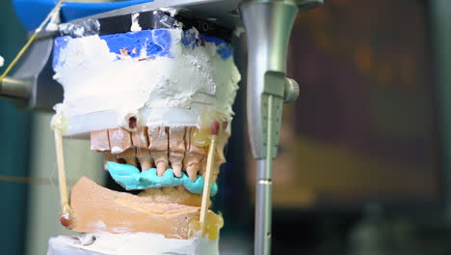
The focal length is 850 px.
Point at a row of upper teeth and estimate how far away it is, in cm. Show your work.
Pixel: (152, 149)
Opposite edges: (91, 139), (218, 165)
Span in pixels = sqrt((218 - 91)^2 + (165 - 139)^2) = 130 px
Actual span ≈ 5.1 cm
Depth = focal length * actual span / span in pixels = 850 * 5.1 / 130 = 33.3 cm
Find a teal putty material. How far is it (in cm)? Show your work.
Pixel: (153, 180)
Opposite edges: (108, 170), (217, 187)
Span in pixels = sqrt((217 - 108)^2 + (187 - 170)^2) = 110 px
Actual span ≈ 4.3 cm
Depth = focal length * actual span / span in pixels = 850 * 4.3 / 110 = 33.2 cm
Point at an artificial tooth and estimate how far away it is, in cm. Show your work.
Pixel: (158, 148)
Opposite edges: (156, 127), (162, 175)
Span in pixels = sqrt((162 - 156)^2 + (175 - 127)^2) = 48 px
Actual span ≈ 1.8 cm
Depth = focal length * actual span / span in pixels = 850 * 1.8 / 48 = 31.9 cm
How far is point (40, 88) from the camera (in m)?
0.37
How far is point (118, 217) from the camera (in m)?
0.33
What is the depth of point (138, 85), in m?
0.33
